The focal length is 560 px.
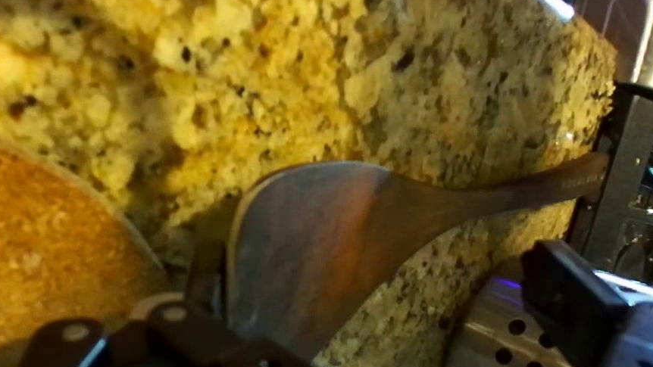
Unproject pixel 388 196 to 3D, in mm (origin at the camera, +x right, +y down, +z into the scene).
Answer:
(23, 5, 215)

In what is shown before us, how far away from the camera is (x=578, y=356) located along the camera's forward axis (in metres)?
0.14

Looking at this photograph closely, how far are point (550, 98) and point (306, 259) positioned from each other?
18.9cm

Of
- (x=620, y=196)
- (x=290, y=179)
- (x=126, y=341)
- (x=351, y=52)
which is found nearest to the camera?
(x=126, y=341)

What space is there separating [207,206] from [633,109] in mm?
295

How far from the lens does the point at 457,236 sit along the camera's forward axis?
275 mm

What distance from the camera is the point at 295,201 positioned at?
18.0 centimetres

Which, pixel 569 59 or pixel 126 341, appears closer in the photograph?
pixel 126 341

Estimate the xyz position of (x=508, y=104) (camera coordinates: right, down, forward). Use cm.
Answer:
(8.8, -3.8, 28.3)

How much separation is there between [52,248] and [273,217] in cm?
6.8

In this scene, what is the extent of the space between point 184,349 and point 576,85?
295 mm

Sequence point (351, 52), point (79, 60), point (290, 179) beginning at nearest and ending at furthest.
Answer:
point (79, 60) → point (290, 179) → point (351, 52)

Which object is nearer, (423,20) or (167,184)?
(167,184)

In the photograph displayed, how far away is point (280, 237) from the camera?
17.7cm

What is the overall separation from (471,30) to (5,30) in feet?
0.61

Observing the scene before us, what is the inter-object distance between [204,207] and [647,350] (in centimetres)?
11.7

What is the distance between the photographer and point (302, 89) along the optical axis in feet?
0.61

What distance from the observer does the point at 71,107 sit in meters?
0.13

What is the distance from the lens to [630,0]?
1.180 feet

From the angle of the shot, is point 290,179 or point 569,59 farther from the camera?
point 569,59

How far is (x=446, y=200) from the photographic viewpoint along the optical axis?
0.799 feet

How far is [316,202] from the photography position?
7.34 inches

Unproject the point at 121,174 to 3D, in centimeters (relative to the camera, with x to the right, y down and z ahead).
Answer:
(-5.6, -0.3, 14.7)
